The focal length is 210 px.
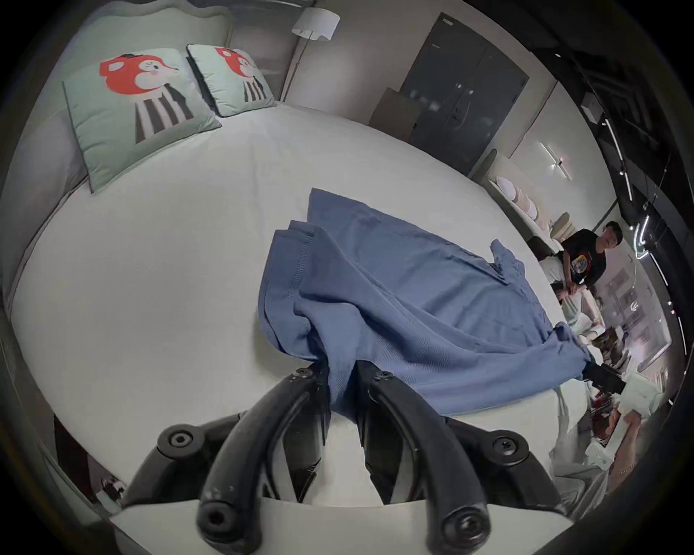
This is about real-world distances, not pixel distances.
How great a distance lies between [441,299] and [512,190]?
2.967 m

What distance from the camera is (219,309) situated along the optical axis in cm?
16.7

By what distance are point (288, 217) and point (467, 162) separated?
3211 mm

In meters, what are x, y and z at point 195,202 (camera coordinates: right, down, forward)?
(-0.218, -0.108, 0.230)

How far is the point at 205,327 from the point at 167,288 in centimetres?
6.4

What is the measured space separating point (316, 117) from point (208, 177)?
30.68 inches

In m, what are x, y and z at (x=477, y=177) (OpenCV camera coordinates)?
(1.914, -1.478, 2.408)

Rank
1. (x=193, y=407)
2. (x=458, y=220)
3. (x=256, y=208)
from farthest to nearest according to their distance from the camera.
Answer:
(x=458, y=220) → (x=256, y=208) → (x=193, y=407)

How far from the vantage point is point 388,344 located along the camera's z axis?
0.559 feet

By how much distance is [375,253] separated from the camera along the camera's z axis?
258 millimetres

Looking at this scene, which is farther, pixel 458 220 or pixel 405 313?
pixel 458 220

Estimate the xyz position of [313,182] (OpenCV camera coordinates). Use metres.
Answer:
(-0.063, -0.175, 0.352)

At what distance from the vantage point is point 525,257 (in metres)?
0.627

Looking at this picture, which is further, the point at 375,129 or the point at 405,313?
the point at 375,129

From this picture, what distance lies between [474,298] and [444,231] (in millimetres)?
201

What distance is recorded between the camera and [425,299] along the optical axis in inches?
9.03

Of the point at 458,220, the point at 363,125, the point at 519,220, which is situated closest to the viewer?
the point at 458,220

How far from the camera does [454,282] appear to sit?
0.270 meters

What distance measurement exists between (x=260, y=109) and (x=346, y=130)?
0.409 metres

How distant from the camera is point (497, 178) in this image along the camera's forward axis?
217.9 centimetres

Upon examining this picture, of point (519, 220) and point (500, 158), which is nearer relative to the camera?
point (519, 220)

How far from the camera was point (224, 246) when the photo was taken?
0.208m

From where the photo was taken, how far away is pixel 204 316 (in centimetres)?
15.8
